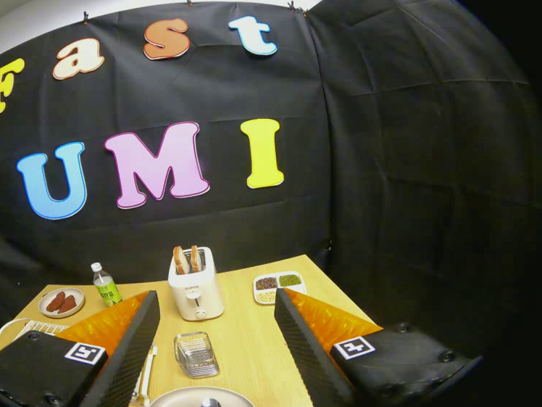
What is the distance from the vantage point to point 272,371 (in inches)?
14.60

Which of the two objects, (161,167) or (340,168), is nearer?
(161,167)

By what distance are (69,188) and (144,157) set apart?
31.9 cm

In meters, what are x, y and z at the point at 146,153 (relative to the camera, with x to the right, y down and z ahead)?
(-0.426, -0.202, 0.723)

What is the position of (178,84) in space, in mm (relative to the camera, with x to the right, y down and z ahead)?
(-317, -511, 727)

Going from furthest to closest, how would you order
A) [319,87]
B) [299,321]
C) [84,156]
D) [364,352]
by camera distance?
1. [319,87]
2. [84,156]
3. [299,321]
4. [364,352]

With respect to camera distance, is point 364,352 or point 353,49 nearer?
point 364,352

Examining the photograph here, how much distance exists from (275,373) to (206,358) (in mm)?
149

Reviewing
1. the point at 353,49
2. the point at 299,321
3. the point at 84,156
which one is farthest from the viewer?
the point at 353,49

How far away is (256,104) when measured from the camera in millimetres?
866

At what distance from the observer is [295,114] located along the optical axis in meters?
0.94

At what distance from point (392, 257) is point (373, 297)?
0.853 ft

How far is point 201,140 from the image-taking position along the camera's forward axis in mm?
801

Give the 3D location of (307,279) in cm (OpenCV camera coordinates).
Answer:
(12.7, 27.6, 72.4)

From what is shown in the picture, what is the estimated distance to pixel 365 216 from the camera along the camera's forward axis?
0.98m

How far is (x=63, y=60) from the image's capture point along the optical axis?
19.37 inches

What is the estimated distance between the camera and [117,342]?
0.221 feet

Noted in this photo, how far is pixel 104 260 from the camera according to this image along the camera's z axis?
718 mm

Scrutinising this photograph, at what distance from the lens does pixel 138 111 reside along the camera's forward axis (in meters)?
0.69

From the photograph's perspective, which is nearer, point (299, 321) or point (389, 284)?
point (299, 321)

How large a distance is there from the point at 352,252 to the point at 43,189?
135.9cm

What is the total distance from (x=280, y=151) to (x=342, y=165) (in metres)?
0.30

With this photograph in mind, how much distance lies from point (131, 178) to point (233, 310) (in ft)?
1.98
